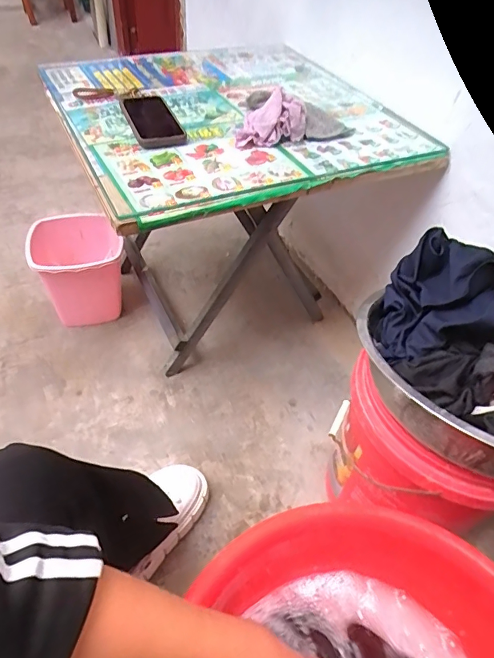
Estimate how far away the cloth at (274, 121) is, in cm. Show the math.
Edges: (237, 131), (305, 130)
Physical size ≈ 11.2 cm
Size in the image = √((305 - 237)² + (131 - 130)²) = 68 px
Focal length ≈ 450 px
Depth = focal length × physical size / size in the image = 450 × 11.2 / 68 = 74.1 cm
